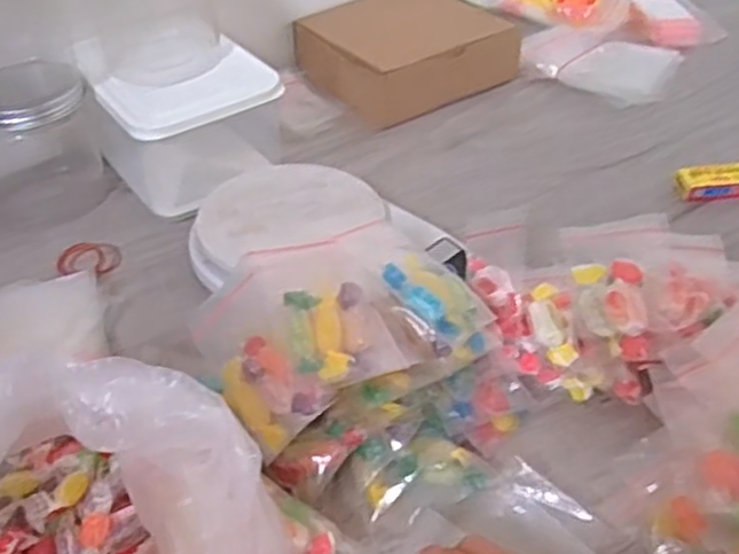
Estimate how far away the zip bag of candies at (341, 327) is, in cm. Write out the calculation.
Edges: (223, 392), (462, 278)
Real span ≈ 13.8 cm
Apparent span = √((462 - 223)² + (392 - 278)²) = 265 px
Focal length ≈ 780 px
Depth = focal length · real span / apparent span = 780 · 13.8 / 265 = 40.6 cm
